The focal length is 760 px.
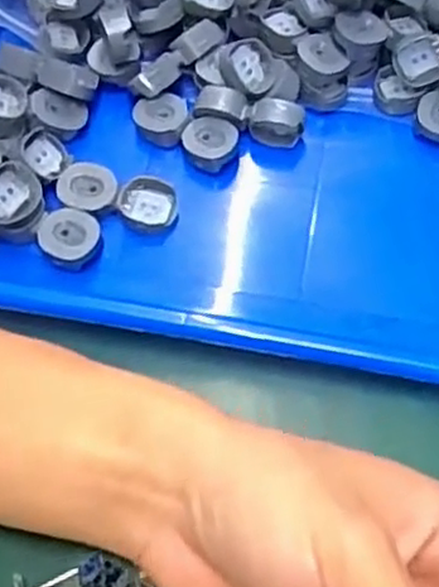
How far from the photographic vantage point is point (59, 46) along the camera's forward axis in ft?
1.309

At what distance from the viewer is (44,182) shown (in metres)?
0.373

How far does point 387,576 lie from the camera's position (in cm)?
20.8

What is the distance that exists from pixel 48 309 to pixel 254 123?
0.138 m

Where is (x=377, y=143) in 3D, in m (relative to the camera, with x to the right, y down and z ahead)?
(0.086, -0.082, 0.398)

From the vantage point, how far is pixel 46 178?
375 mm

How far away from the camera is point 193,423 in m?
0.262

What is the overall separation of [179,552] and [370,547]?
0.068m

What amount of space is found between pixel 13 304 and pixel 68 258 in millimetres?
34

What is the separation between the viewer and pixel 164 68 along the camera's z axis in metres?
0.386

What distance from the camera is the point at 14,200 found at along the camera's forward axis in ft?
1.183

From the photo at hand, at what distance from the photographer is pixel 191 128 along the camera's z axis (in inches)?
14.93

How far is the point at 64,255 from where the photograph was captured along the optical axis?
35.9cm

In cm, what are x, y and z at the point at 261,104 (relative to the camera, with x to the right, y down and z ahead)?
(2.1, -9.7, 37.7)

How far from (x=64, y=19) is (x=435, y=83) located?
20.3cm

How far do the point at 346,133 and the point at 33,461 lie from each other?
0.231 metres

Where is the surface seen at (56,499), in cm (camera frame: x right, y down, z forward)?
(-5.3, 6.5, 27.2)
